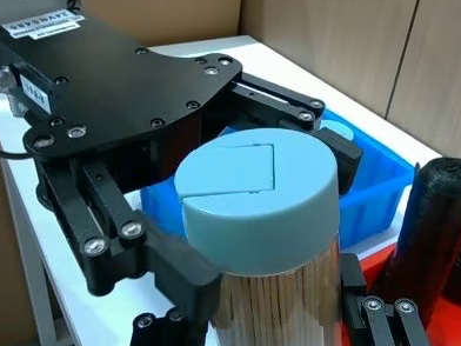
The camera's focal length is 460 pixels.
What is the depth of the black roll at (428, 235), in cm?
29.6
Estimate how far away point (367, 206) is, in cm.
43.2
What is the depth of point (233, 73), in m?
0.183
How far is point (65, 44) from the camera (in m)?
0.187
